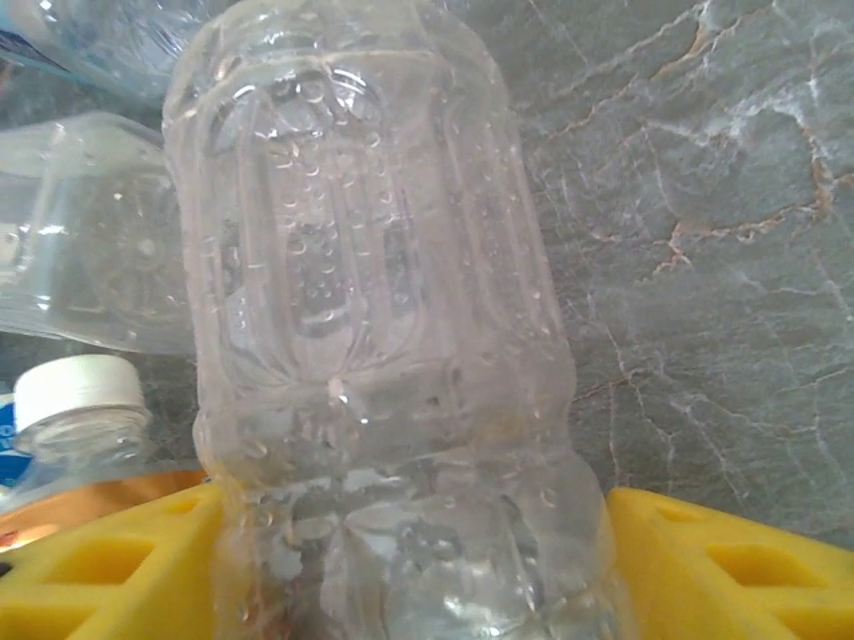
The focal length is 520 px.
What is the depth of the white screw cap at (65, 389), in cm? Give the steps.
True span ≈ 3.2 cm
Opposite edges: (14, 401), (137, 374)
Apparent span = √((137 − 14)² + (401 − 374)²) = 126 px
Depth = focal length × true span / apparent span = 520 × 3.2 / 126 = 13.2 cm
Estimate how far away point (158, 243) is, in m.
0.133
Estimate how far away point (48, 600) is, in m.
0.057
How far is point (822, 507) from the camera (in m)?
0.103
